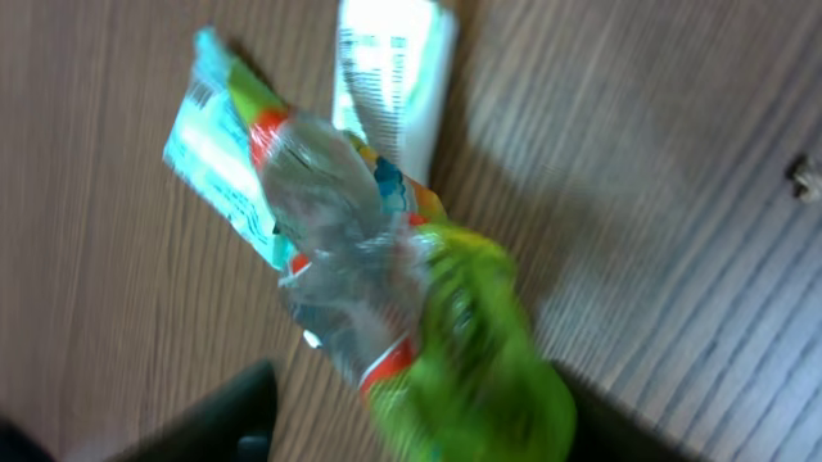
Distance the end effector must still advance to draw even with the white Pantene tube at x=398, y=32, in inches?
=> 4.6in
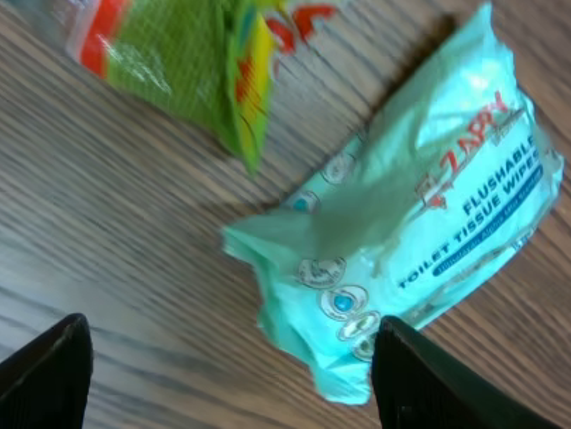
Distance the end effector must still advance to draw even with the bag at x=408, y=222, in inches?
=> 1.5in
